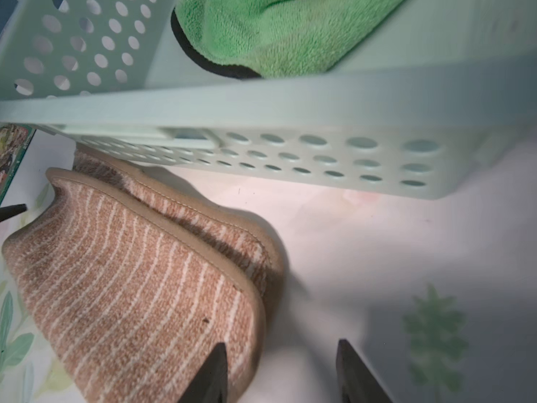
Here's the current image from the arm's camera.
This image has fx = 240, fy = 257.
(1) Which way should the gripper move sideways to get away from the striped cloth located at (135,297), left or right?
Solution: right
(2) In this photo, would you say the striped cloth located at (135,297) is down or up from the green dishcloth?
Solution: down
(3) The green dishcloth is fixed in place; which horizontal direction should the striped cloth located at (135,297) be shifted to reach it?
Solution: right
